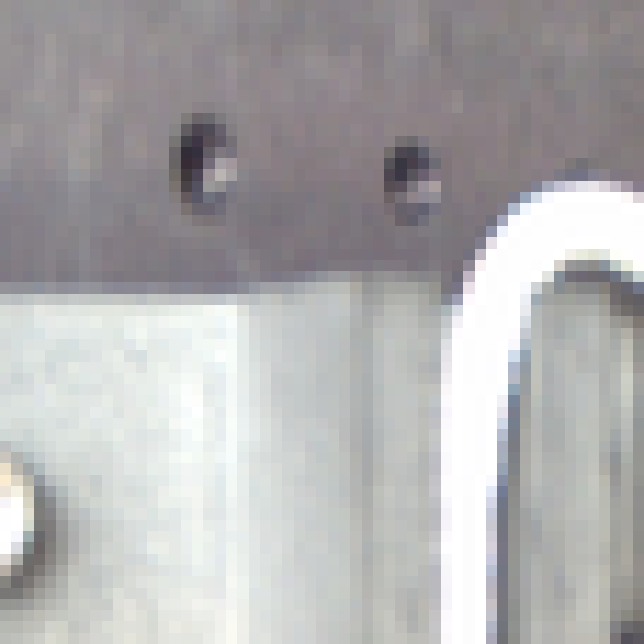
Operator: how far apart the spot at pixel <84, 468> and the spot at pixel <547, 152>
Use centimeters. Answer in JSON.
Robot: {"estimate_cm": 6.3}
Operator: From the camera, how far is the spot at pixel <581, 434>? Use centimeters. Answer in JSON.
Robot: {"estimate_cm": 10.4}
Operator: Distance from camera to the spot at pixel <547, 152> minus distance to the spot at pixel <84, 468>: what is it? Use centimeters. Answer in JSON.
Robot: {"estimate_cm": 3.2}
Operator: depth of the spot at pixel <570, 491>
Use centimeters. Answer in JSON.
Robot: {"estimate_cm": 10.3}
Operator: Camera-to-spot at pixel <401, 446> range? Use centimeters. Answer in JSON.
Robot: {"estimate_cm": 9.4}
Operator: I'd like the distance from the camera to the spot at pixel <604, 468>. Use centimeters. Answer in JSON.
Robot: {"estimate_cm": 10.5}
